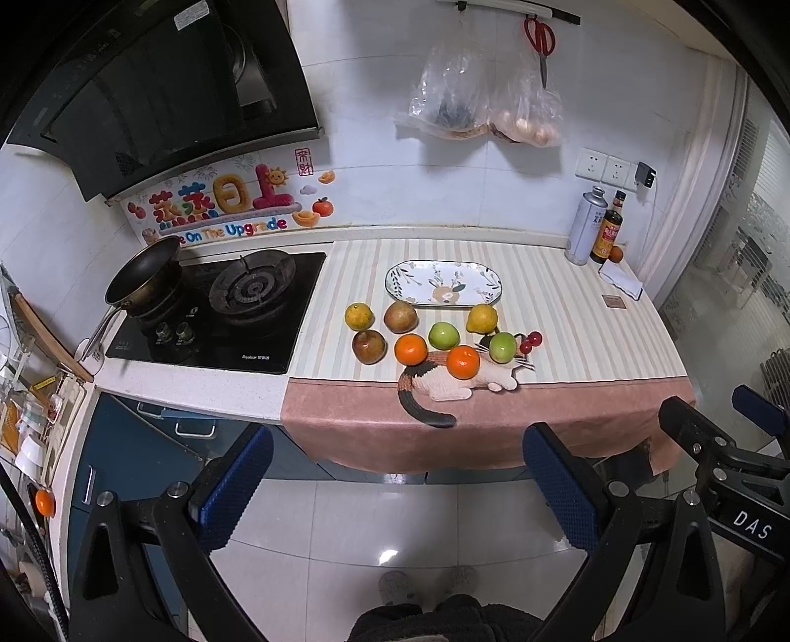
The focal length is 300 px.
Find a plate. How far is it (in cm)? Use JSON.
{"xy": [437, 284], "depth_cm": 72.5}
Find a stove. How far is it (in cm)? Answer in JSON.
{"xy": [231, 315], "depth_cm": 64.9}
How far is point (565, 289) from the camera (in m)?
0.715
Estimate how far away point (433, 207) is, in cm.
78.4
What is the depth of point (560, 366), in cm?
57.1
